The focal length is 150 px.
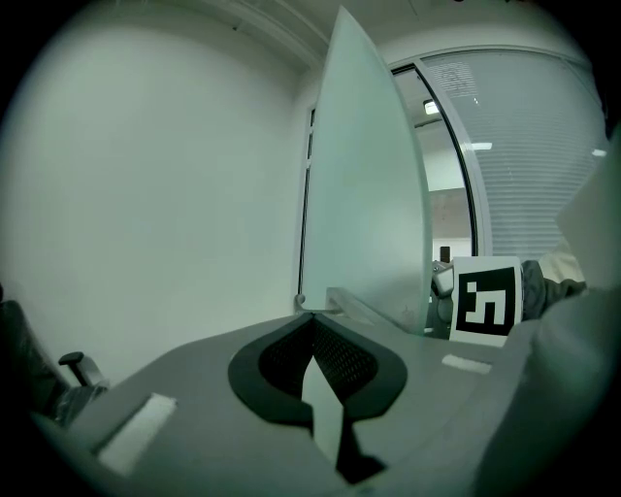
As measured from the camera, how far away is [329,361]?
8.1 centimetres

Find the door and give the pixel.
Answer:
(374,195)

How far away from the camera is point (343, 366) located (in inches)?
2.73

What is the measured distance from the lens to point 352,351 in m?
0.067
